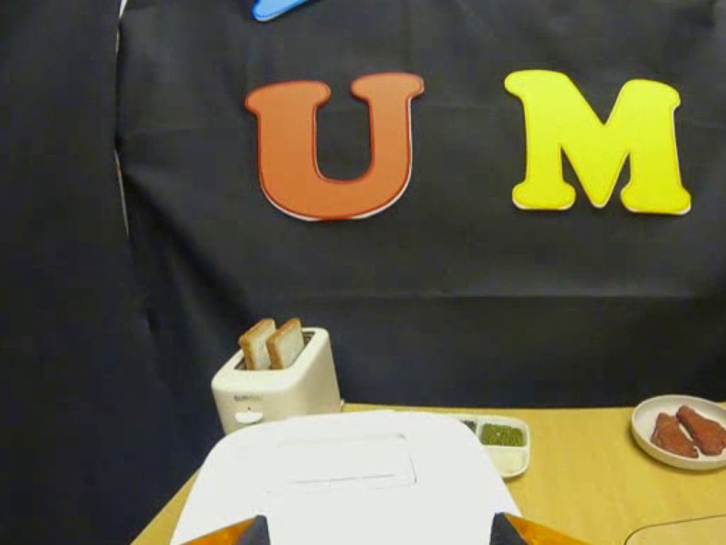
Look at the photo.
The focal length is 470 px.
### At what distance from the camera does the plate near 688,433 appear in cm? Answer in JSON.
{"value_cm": 51.3}

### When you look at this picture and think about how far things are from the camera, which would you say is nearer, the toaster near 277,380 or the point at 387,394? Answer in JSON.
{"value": "toaster near 277,380"}

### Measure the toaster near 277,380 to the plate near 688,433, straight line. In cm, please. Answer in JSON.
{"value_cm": 60.2}

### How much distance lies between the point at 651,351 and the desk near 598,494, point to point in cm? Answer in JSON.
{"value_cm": 39.8}

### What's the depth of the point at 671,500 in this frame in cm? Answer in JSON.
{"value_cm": 39.0}

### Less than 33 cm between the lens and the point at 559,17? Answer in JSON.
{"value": false}

